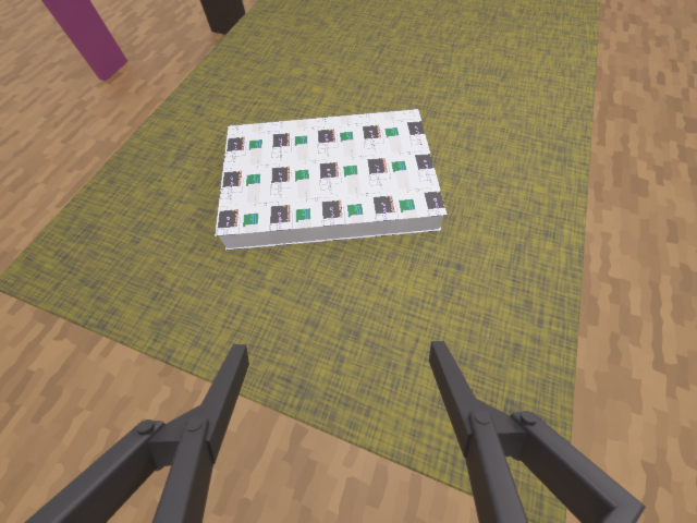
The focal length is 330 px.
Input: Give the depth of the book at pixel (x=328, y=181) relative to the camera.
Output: I'd say 38.5cm.
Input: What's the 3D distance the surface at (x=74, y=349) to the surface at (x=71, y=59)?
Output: Best guess: 191.3cm.
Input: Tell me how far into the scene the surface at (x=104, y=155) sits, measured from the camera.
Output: Close to 165.1cm.
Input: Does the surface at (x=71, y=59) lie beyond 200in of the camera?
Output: nope
